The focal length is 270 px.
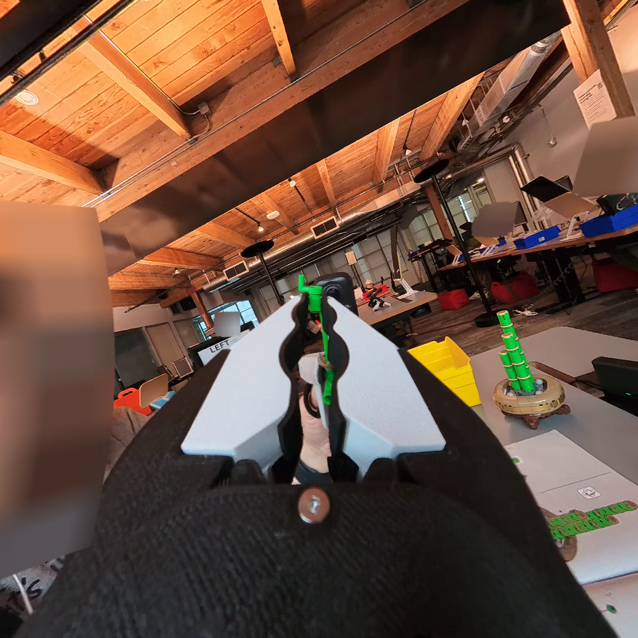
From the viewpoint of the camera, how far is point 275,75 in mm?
2710

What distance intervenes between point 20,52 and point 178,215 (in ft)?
5.25

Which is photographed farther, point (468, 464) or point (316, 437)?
point (316, 437)

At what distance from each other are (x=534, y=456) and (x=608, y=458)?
7.7 centimetres

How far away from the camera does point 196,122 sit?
2868 millimetres

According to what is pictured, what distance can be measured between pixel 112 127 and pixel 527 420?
3.87 m

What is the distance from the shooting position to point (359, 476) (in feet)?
0.98

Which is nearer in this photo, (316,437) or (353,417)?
(353,417)

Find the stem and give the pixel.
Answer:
(324, 340)

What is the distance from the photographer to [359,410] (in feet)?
0.24

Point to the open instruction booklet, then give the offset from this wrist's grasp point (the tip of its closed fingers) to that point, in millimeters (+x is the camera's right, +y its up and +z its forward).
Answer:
[569, 500], offset (293, -225, 158)

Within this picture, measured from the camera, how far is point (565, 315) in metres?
2.50

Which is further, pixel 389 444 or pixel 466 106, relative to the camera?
pixel 466 106

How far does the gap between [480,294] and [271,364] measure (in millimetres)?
3614

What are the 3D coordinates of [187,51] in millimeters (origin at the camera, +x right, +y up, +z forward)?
(-1123, 2293, 2293)

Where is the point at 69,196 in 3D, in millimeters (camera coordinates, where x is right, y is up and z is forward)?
(-2952, 1456, 3173)

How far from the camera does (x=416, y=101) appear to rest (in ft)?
9.52

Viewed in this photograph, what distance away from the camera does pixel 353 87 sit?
2.78 metres

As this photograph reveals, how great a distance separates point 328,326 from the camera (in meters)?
0.13
